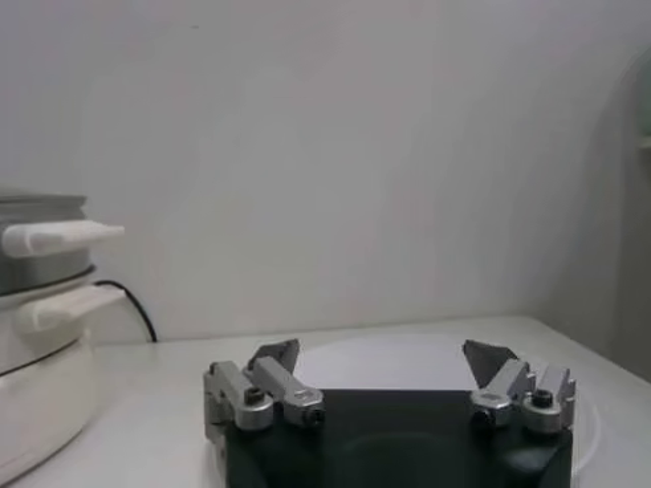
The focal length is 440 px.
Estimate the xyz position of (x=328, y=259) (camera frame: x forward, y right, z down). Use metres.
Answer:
(0.690, 0.006, 0.024)

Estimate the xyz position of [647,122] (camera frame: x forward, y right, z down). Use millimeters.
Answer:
(676, 538, -203)

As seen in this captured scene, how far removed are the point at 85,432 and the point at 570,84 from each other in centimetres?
81.3

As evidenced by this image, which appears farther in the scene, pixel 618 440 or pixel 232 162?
pixel 232 162

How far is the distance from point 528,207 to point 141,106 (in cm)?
62.4

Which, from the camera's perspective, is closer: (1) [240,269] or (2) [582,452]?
(2) [582,452]

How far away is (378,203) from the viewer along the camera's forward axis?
26.99 inches

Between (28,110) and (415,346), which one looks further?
(28,110)

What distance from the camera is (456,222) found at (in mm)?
695

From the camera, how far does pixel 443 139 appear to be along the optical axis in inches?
26.81

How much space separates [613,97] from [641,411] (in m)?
0.546

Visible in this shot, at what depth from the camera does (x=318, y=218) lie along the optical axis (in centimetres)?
68.3

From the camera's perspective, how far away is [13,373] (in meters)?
0.348

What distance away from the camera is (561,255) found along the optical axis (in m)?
0.711

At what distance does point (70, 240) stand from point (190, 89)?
1.253ft

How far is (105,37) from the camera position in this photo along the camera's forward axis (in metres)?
0.644

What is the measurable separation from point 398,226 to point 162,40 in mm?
442

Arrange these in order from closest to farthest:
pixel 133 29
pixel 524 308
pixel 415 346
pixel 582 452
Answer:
pixel 582 452 < pixel 415 346 < pixel 133 29 < pixel 524 308

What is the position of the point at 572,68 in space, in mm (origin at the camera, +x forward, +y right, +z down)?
(681, 408, -290)

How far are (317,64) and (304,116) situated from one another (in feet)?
0.262

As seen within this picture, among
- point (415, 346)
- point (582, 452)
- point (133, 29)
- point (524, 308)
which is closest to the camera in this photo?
point (582, 452)

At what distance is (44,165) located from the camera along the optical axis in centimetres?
66.3

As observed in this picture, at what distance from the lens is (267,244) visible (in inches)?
26.89
